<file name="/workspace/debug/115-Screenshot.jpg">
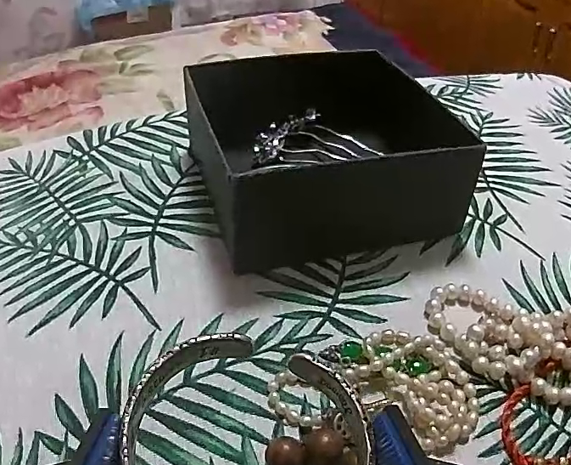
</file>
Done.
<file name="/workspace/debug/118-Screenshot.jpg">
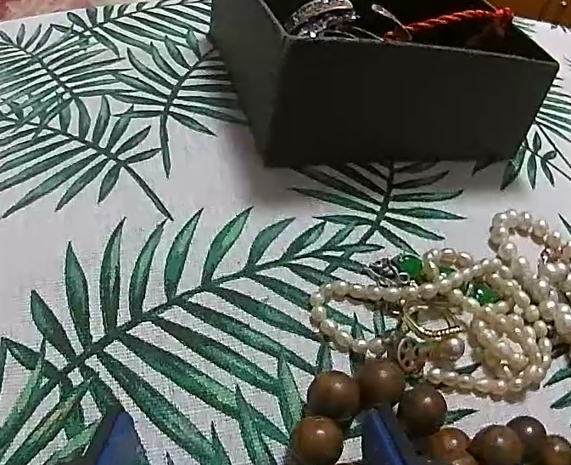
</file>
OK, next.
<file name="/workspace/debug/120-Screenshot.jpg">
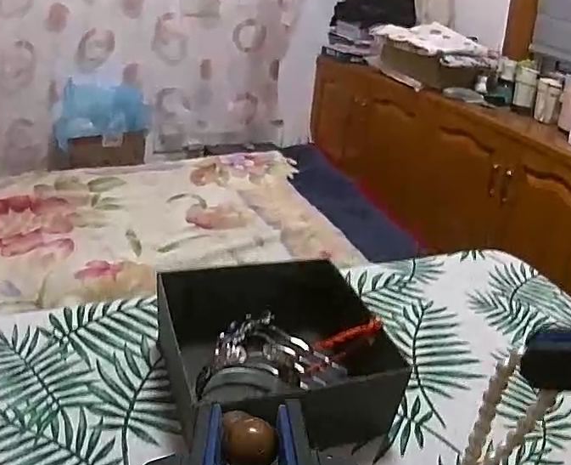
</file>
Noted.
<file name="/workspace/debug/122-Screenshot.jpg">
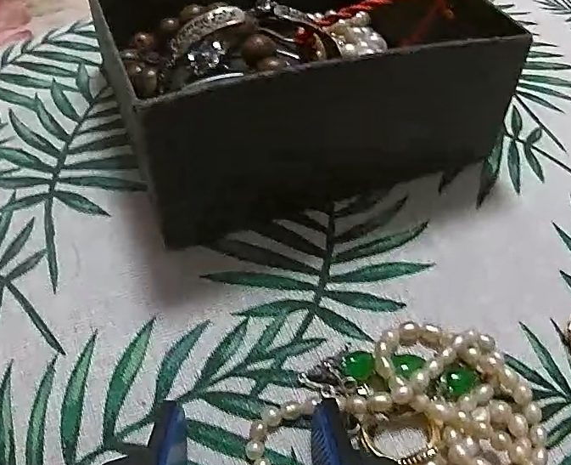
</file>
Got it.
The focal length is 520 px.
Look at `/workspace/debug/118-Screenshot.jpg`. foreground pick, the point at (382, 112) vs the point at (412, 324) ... the point at (412, 324)
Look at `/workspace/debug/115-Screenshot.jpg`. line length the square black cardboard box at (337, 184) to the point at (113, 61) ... 1122 millimeters
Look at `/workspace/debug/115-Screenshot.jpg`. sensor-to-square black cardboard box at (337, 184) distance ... 226 millimeters
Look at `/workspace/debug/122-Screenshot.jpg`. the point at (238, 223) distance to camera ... 162 millimeters
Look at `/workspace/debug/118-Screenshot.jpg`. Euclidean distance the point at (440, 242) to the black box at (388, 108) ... 54 millimeters
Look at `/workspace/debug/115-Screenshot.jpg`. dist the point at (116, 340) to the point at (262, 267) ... 76 millimeters
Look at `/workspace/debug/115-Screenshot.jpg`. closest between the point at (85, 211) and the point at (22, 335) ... the point at (22, 335)
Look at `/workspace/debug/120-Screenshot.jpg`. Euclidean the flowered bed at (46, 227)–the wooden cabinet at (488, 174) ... 1297 millimeters
